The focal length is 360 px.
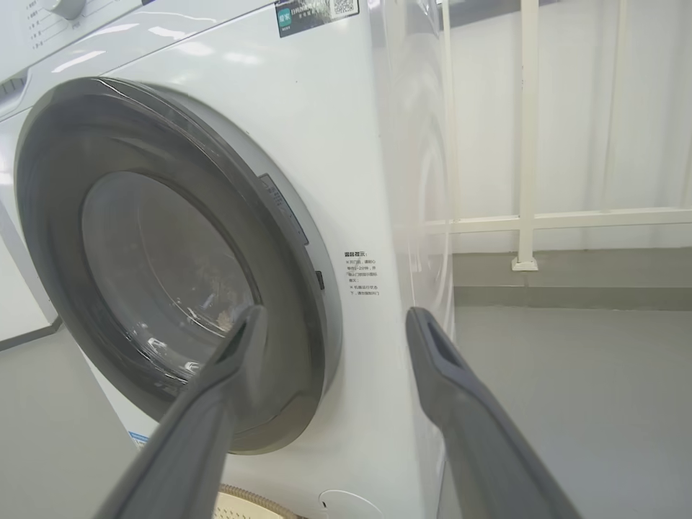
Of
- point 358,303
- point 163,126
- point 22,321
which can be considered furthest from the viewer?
point 22,321

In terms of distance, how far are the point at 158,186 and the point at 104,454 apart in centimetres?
77.8

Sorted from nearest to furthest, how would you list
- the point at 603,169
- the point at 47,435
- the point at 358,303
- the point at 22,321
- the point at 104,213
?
the point at 358,303 < the point at 104,213 < the point at 47,435 < the point at 603,169 < the point at 22,321

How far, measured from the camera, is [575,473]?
0.59 metres

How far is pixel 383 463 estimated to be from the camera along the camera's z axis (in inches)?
16.99

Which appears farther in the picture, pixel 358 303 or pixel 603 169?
pixel 603 169

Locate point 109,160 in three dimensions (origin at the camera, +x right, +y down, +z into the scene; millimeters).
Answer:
(-251, -106, 366)

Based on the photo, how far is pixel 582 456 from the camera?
61.4cm

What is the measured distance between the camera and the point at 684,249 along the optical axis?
1.12 meters

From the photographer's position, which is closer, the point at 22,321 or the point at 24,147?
the point at 24,147

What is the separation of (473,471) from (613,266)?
1.30 metres

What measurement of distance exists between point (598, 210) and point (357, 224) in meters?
1.09

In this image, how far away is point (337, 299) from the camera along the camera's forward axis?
361mm

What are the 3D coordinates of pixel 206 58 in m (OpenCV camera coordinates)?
(-0.120, -0.172, 0.306)

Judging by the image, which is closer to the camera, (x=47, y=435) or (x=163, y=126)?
(x=163, y=126)

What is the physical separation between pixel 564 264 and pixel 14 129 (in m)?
1.35

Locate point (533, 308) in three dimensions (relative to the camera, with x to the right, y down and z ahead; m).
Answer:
(0.562, 0.148, 1.088)

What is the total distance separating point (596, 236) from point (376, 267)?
115.9cm

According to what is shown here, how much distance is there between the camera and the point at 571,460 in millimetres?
609

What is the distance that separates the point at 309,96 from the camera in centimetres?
29.1

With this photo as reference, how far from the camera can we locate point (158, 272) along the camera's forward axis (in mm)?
507

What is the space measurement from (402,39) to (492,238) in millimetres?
1022

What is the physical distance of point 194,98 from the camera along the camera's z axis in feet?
1.07
